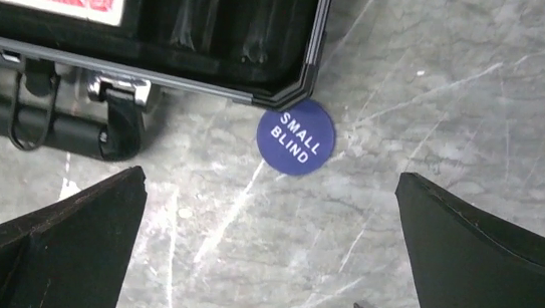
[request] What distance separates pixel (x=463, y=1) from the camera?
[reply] approx. 245 mm
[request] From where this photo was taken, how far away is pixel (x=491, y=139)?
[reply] approx. 256 mm
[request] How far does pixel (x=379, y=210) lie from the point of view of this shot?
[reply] approx. 272 mm
